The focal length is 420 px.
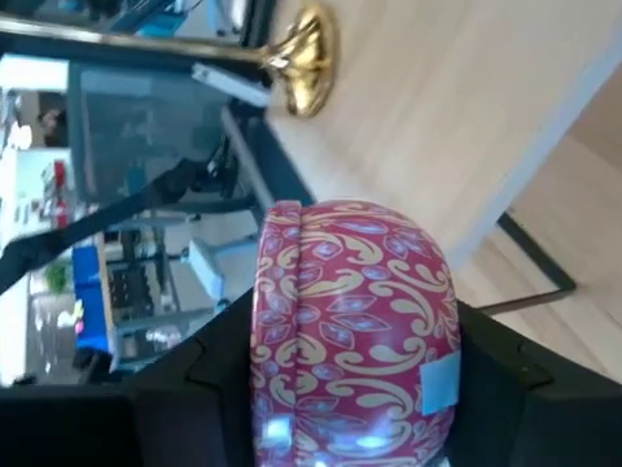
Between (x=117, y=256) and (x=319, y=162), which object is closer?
(x=319, y=162)

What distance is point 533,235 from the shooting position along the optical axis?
0.962ft

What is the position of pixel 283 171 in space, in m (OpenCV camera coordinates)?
(-0.018, -0.041, 0.276)

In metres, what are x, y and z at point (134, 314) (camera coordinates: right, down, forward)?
(-1.573, 0.718, 3.713)

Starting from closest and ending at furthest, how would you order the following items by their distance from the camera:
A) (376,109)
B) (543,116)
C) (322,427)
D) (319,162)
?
(322,427), (543,116), (376,109), (319,162)

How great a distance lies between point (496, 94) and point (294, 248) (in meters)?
0.11

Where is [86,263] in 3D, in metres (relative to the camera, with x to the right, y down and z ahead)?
(-1.919, 0.259, 3.553)

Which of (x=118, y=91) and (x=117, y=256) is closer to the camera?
(x=118, y=91)

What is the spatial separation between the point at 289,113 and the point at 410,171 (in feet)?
0.42

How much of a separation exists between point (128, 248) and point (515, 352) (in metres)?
4.58

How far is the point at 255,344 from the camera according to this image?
66 millimetres

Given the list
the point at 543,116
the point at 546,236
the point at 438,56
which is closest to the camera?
the point at 543,116

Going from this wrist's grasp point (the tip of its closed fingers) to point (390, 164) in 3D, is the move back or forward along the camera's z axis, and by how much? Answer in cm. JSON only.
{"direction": "forward", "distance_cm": 8.8}

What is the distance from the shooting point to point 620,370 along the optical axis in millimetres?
251

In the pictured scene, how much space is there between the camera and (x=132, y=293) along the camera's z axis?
383.6 centimetres

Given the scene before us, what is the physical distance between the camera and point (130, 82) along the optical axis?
4.064ft

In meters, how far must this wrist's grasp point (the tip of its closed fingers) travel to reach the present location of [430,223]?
0.08

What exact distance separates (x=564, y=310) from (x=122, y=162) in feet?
4.28

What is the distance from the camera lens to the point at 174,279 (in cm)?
404.3

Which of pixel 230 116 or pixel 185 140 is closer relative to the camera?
pixel 230 116

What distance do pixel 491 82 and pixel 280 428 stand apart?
0.442 feet

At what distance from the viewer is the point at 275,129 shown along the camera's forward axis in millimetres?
307

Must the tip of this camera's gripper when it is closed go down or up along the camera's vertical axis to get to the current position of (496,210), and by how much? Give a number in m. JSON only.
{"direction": "up", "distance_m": 0.026}

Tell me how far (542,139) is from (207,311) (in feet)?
12.75

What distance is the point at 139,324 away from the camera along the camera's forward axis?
3.46 m

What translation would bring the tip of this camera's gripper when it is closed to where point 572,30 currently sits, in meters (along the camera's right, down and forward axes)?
(0.066, -0.077, 0.012)

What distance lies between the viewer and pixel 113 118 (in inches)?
49.32
